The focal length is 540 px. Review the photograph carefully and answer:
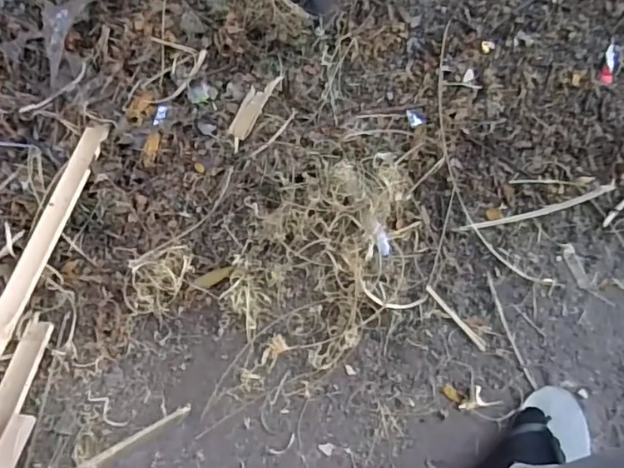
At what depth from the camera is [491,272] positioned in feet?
2.638

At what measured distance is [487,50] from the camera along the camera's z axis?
2.799ft

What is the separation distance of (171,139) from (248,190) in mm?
134

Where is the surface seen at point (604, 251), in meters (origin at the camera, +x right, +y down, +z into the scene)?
(0.446, 0.026, 0.821)

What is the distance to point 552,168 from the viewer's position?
841 millimetres

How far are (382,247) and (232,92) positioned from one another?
31.8 centimetres

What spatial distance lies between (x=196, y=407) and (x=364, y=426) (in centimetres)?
22.7

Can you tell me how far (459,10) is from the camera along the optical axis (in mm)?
868

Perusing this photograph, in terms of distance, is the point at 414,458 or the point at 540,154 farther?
the point at 540,154

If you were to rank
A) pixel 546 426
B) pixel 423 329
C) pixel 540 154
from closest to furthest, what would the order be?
pixel 546 426 → pixel 423 329 → pixel 540 154

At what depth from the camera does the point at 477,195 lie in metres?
0.826

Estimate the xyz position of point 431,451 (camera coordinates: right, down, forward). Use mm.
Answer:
(157, 286, 707)

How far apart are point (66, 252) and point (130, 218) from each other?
0.333 feet

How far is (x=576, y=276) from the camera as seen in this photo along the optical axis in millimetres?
809

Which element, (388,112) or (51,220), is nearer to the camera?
(51,220)

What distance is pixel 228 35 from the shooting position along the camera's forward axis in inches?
29.95

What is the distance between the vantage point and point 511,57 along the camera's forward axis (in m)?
0.862

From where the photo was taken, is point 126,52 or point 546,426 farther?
point 126,52

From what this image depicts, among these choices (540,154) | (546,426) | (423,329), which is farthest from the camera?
(540,154)

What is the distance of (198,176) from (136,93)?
146 millimetres

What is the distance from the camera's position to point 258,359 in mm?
740

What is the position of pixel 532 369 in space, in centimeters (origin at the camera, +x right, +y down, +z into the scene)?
(30.8, 18.8, 75.0)

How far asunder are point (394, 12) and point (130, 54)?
1.350 feet
